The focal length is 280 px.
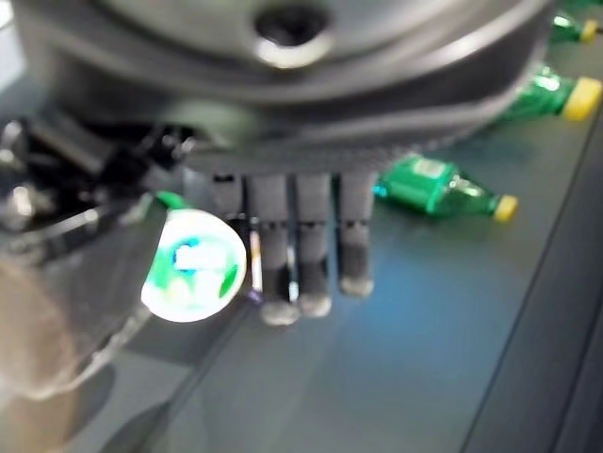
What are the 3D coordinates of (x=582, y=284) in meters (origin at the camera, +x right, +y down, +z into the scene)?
(0.376, 0.066, 0.360)

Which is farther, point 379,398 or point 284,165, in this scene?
point 379,398

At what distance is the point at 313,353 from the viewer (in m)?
0.363

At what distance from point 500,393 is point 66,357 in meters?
0.402

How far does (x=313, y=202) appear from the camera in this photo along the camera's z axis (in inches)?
4.76

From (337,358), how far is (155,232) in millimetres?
311

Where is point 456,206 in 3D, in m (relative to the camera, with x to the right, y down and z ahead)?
(0.243, -0.042, 0.423)

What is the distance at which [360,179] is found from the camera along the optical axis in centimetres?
11.4

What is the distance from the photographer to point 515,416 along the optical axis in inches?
11.82

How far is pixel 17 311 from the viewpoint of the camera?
94mm

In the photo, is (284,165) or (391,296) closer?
(284,165)

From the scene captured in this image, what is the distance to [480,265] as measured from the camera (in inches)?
15.58

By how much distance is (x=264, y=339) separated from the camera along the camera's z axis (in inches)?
14.67

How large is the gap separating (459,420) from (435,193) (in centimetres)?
28.7

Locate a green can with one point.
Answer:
[193,267]

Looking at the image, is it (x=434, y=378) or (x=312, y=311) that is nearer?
(x=312, y=311)

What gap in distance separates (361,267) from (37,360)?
0.126 metres

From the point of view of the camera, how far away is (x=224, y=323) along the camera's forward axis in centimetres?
38.3
